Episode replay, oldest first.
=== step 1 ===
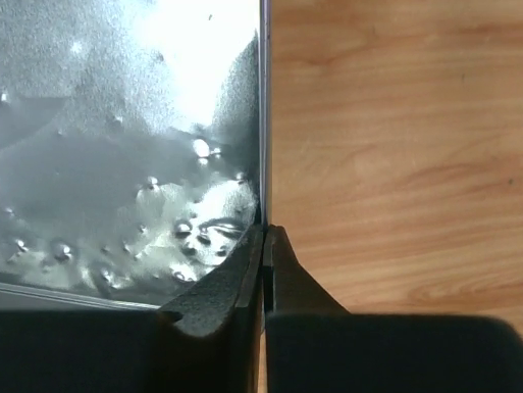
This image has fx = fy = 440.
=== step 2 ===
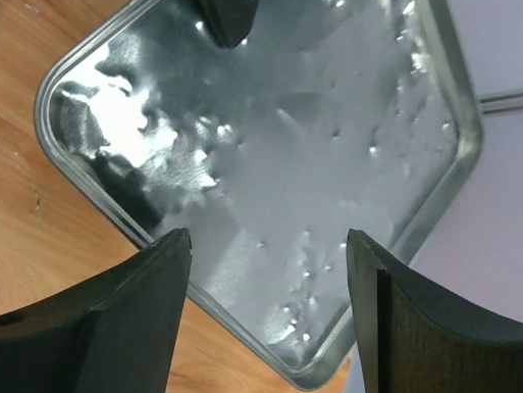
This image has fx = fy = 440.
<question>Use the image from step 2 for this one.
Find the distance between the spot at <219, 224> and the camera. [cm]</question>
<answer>16.6cm</answer>
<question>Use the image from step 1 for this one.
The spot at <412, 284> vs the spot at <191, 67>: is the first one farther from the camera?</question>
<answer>yes</answer>
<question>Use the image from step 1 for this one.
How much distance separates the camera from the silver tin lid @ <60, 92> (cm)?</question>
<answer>15.7cm</answer>
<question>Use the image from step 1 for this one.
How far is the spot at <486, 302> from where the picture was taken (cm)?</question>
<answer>31.6cm</answer>
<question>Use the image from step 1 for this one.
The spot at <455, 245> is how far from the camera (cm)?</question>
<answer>31.1cm</answer>
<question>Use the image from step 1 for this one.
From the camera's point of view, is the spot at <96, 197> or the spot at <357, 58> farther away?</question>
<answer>the spot at <357, 58></answer>
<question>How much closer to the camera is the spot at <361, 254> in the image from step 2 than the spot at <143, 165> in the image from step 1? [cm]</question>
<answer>4.4cm</answer>
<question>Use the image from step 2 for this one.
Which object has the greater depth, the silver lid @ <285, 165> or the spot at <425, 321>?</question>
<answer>the silver lid @ <285, 165></answer>
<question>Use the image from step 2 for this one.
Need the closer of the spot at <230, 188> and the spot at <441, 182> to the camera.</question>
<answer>the spot at <230, 188></answer>
